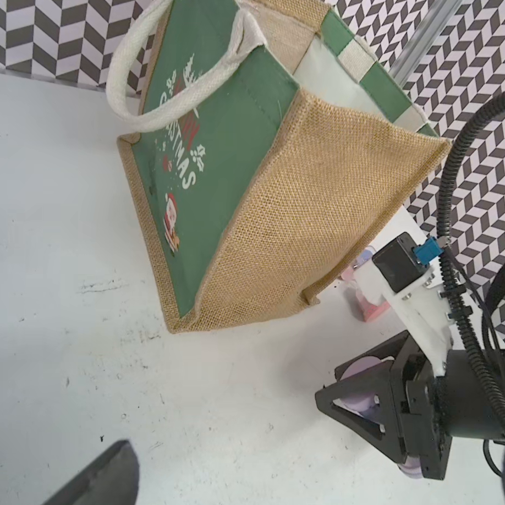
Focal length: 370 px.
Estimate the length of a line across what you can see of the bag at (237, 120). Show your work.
True size ≈ 31.0 cm
Edge pixels: (141, 229), (333, 12)
Apparent size = sqrt((333 - 141)^2 + (229 - 12)^2) = 290 px
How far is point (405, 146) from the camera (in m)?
0.29
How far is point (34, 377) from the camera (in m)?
0.26
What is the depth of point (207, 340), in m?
0.34
